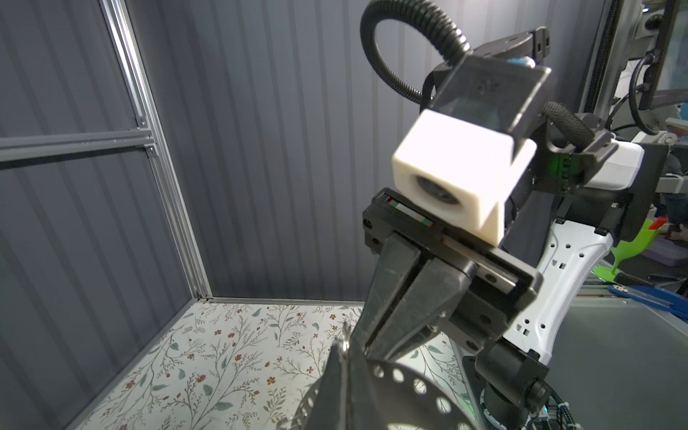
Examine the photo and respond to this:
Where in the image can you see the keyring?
[345, 345]

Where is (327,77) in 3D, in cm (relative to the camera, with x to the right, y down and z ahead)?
(-3.8, -29.0, 54.2)

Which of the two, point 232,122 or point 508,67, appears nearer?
point 508,67

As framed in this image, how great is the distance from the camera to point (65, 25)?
457 millimetres

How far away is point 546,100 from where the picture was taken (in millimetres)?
74

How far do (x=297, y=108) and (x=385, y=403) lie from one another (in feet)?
1.917

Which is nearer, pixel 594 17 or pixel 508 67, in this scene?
pixel 508 67

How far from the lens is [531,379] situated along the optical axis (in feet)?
1.086

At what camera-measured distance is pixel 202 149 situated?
63.3 centimetres

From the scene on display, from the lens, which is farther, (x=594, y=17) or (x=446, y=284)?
(x=594, y=17)

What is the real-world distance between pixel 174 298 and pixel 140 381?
0.229 m

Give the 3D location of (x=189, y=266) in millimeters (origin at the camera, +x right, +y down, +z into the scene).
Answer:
(-477, 148, 741)

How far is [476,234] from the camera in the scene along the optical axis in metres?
0.134

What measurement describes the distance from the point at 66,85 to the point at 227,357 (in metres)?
0.600

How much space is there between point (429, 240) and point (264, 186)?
582mm

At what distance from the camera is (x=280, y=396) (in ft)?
1.521

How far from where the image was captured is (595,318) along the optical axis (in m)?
0.583

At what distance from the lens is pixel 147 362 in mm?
547
